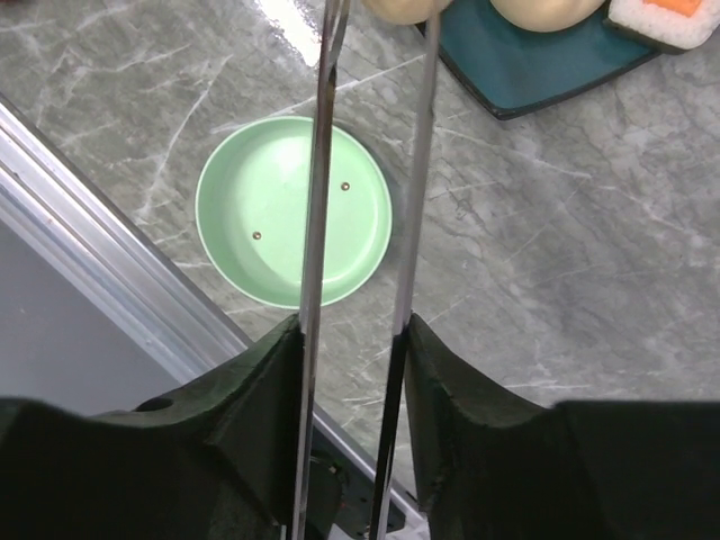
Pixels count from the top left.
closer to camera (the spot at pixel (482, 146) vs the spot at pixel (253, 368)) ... the spot at pixel (253, 368)
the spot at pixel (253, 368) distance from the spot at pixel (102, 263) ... 0.316 m
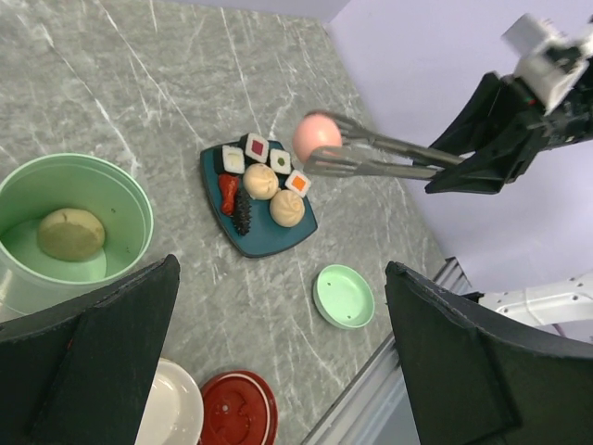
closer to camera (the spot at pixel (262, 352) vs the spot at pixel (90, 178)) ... the spot at pixel (90, 178)
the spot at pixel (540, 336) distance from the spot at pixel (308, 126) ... 0.294 m
